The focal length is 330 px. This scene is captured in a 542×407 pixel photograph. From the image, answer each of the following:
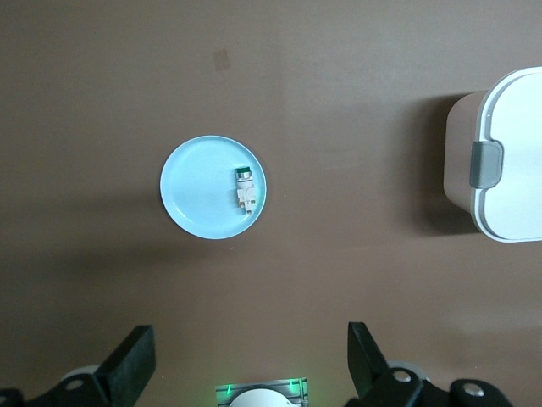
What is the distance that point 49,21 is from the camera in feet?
1.692

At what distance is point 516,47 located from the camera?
54.9cm

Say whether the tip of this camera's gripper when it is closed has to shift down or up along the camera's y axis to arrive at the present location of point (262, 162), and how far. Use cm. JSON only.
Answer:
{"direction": "up", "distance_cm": 14.1}

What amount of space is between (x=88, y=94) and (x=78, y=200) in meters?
0.186

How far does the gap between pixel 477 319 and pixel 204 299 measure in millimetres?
562

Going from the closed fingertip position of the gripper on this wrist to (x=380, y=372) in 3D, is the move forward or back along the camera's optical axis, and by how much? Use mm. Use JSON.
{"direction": "back", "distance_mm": 52}

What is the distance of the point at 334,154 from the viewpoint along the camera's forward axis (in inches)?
22.97

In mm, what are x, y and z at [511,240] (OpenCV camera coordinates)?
(345, 48, 473)

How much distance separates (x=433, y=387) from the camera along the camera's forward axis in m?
0.105

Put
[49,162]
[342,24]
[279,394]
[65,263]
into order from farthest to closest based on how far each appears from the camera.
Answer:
1. [279,394]
2. [65,263]
3. [49,162]
4. [342,24]

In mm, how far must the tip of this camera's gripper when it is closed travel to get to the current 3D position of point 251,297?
497

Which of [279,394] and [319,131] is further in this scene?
[279,394]

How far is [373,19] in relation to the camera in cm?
53.1

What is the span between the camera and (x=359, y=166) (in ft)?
1.936

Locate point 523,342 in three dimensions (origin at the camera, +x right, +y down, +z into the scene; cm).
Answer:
(53.2, 28.7, 69.4)

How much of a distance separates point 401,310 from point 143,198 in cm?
55.0

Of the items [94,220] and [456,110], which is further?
[94,220]

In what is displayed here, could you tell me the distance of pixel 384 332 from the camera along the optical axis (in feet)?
2.220

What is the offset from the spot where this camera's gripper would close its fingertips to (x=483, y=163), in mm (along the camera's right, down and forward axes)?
(295, -122, 277)

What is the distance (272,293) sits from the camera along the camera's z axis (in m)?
0.646

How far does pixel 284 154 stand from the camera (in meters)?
0.580

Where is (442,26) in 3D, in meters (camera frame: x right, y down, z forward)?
(0.279, -0.298, 0.537)

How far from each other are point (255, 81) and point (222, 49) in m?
0.073

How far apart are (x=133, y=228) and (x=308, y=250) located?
32.9 cm

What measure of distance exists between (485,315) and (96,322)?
79.4 cm

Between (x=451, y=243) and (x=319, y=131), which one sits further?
(x=451, y=243)

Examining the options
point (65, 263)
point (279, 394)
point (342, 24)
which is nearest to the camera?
point (342, 24)
